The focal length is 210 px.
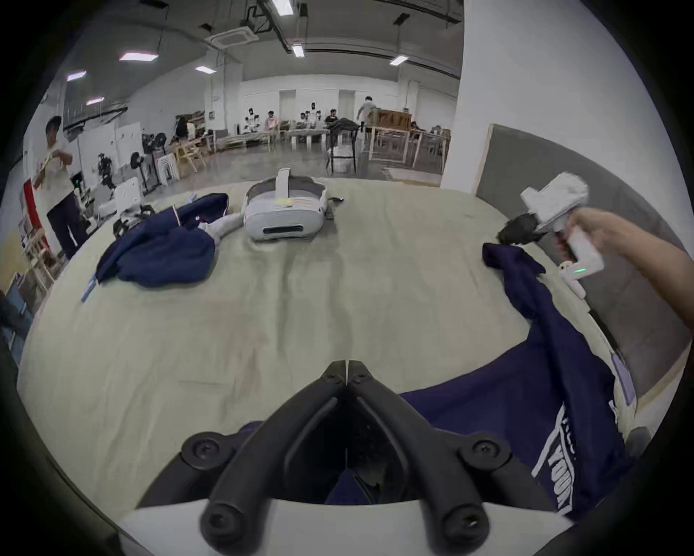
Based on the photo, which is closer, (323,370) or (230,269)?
(323,370)

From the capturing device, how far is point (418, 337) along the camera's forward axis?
25.0cm

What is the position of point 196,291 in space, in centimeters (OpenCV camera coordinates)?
(-24.5, 2.1, 27.5)

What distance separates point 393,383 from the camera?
0.206m

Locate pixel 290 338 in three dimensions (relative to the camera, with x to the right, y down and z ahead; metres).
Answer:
(-0.070, 0.073, 0.237)

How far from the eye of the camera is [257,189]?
377 millimetres

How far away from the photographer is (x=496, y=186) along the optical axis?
0.701 metres

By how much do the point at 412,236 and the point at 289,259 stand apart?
0.887ft

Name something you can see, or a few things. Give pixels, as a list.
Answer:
- shirt (526, 406)

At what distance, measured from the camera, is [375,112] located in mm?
3084

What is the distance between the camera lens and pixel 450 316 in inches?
10.98

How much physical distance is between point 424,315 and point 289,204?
29.6cm

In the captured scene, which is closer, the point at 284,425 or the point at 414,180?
the point at 284,425

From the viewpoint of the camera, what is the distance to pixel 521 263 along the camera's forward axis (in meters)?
0.333

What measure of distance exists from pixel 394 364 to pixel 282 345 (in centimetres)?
13.4

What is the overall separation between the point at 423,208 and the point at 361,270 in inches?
15.03

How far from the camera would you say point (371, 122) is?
3271mm

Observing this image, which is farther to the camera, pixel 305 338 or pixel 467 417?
pixel 305 338
